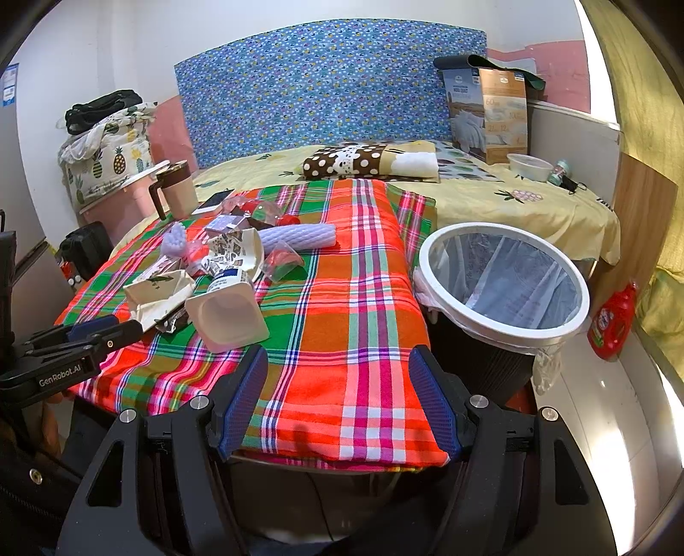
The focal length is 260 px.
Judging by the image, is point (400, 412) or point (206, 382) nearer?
point (400, 412)

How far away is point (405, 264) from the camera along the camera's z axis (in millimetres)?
306

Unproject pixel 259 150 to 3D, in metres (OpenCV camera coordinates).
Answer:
(-0.458, -0.810, 1.416)

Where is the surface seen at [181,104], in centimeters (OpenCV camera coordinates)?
(-97.8, -114.0, 117.7)

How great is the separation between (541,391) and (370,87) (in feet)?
5.083

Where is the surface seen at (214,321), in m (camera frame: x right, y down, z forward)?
(-0.101, 0.032, 0.205)

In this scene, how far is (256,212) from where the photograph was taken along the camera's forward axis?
0.360 m

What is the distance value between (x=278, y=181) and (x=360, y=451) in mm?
977

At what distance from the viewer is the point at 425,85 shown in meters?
1.125

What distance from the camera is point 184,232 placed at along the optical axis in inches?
11.89

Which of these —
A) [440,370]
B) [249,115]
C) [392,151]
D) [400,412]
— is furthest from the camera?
[249,115]

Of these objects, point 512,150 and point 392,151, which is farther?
point 512,150

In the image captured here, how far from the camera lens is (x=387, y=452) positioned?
5.35 inches

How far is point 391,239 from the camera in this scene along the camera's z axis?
13.36 inches

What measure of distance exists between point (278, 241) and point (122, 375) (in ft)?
0.777

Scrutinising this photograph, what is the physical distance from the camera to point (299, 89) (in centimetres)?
118.7

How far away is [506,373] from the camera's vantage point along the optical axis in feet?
0.810

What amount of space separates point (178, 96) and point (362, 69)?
1155 millimetres

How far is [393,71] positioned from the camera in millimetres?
1094

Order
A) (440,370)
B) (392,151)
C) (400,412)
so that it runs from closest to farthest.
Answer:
(440,370), (400,412), (392,151)

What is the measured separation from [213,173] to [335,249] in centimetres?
126.6

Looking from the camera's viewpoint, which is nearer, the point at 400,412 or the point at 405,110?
the point at 400,412

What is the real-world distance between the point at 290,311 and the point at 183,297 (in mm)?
125
